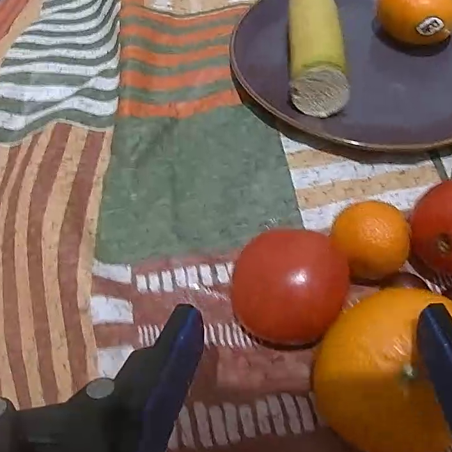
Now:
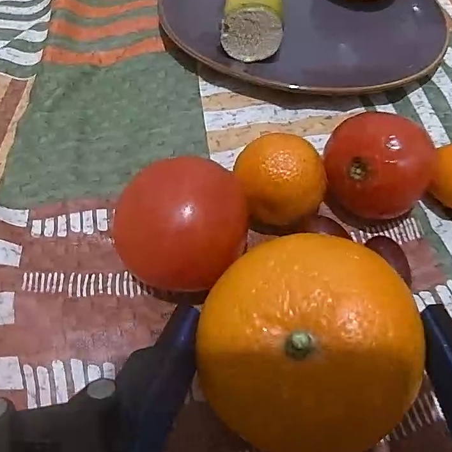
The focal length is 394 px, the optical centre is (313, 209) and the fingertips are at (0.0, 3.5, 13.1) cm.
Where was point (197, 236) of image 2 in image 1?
[310, 299]
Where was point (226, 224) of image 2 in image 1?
[332, 286]
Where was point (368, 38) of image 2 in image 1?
[430, 90]
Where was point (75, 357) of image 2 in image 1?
[197, 401]
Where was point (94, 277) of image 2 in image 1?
[206, 328]
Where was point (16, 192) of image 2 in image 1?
[116, 249]
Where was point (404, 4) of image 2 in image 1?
out of view
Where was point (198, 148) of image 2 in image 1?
[289, 206]
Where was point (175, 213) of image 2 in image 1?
[290, 280]
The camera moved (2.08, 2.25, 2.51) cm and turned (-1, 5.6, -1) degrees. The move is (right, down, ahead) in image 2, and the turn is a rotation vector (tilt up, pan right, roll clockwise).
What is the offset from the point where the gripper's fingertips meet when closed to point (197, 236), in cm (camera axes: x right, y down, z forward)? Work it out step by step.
Same point in image 1: (310, 299)
Lens distortion: small
Without the rotation = (310, 299) rotated by (1, -5.6, 1) degrees = (270, 292)
Parallax in x = 270 - 197 = 73 px
Pixels from centre = 270 - 313 = -43 px
Depth = (focal length · move right - pixels from centre · move ahead) / parallax = (394 · 2.08 - (-43) · 2.51) / 73 = (819.52 - (-107.93)) / 73 = 927.45 / 73 = 12.7 cm
Right of the camera ≈ -3.9 cm
Down from the camera ≈ 0.9 cm
Offset = (right, down, depth) - fingertips = (-3.9, 0.9, 12.7) - (0.0, 3.5, 13.1) = (-3.9, -2.6, -0.4) cm
Would the fingertips close on that exact spot? no
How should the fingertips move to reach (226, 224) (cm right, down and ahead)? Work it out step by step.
Same point in image 1: (332, 286)
Lens distortion: small
Without the rotation = (332, 286) rotated by (1, -5.6, 1) degrees = (292, 279)
Parallax in x = 292 - 226 = 66 px
Pixels from centre = 292 - 313 = -21 px
Depth = (focal length · move right - pixels from centre · move ahead) / parallax = (394 · 2.08 - (-21) · 2.51) / 66 = (819.52 - (-52.71)) / 66 = 872.23 / 66 = 13.2 cm
Right of the camera = (x - centre x) · depth / focal length = (226 - 313) · 13.2 / 394 = -2.9 cm
Down from the camera = (y - centre y) · depth / focal length = (224 - 209) · 13.2 / 394 = 0.5 cm
Offset = (right, down, depth) - fingertips = (-2.9, 0.5, 13.2) - (0.0, 3.5, 13.1) = (-2.9, -3.0, 0.1) cm
Would the fingertips close on that exact spot? no
